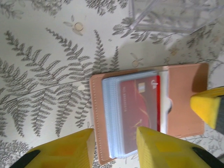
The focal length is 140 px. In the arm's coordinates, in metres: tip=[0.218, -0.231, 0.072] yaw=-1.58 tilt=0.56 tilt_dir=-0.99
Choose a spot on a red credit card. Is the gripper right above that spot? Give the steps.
Red credit card: at (138, 105)
Spot straight below the gripper: (91, 110)
Offset right in the image ≈ 0.050 m
Offset up in the image ≈ 0.001 m
Image right, in the arm's axes = (cos(yaw), sin(yaw)) = (cos(-1.58), sin(-1.58)) = (-0.009, -1.000)
Image up, in the arm's axes = (-sin(yaw), cos(yaw)) = (1.000, -0.009)
Move = offset right × image right + offset up × image up = 0.050 × (-0.009, -1.000) + 0.001 × (1.000, -0.009) = (0.001, -0.050) m
Target = tip + move = (0.218, -0.231) + (0.001, -0.050) = (0.219, -0.281) m
Distance to move = √(0.001² + (-0.050)²) = 0.050 m
Lined up (within 0.02 m)? 0.050 ≥ 0.02, so no
